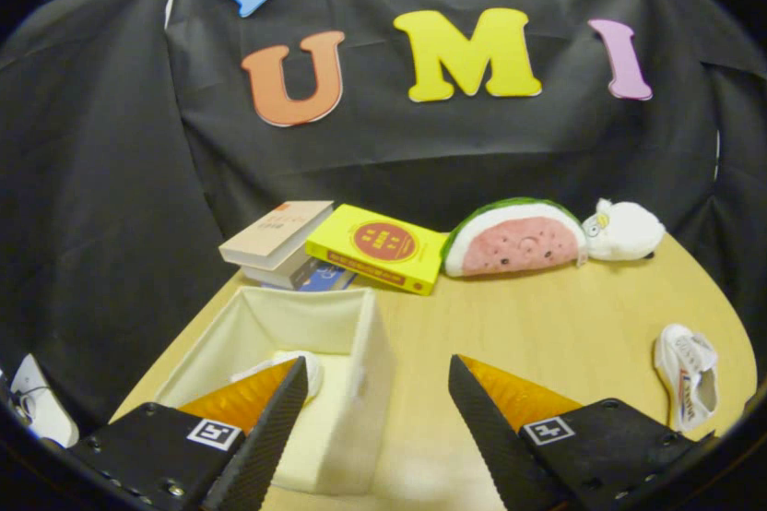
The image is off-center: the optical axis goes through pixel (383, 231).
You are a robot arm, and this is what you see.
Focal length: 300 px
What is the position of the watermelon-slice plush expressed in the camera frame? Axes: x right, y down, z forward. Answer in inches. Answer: (9.4, 0.8, 20.0)
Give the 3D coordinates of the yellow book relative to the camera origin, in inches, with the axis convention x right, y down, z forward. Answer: (-0.3, 1.4, 22.6)
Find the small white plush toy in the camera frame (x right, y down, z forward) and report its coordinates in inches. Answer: (19.5, -0.1, 17.9)
